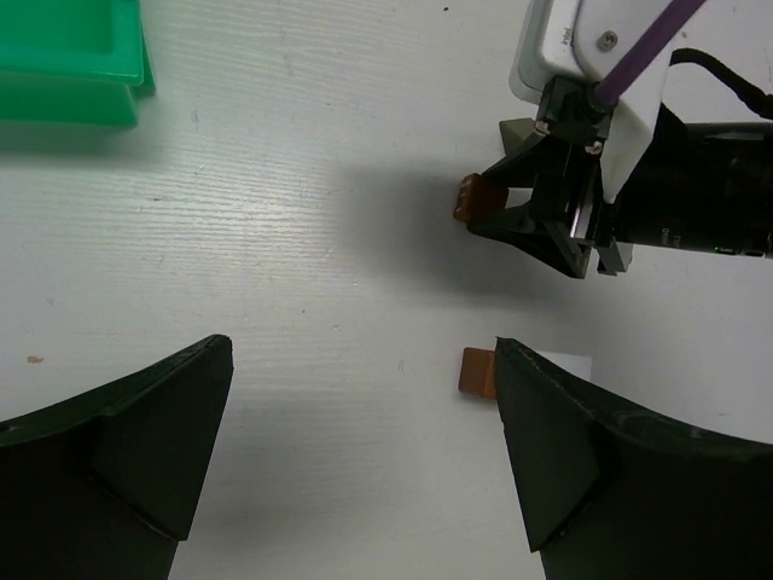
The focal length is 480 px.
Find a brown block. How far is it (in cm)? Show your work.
Position in the image: (476, 380)
Endpoints: (477, 349), (477, 395)
Apparent span = 395 − 349 = 46 px
Real span ≈ 2.9 cm
Depth = focal length × real span ÷ apparent span = 480 × 2.9 ÷ 46 = 30.3 cm
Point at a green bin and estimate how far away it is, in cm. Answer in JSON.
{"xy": [74, 54], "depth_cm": 17.8}
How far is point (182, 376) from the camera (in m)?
0.114
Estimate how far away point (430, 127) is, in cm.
31.6
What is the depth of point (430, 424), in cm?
31.0
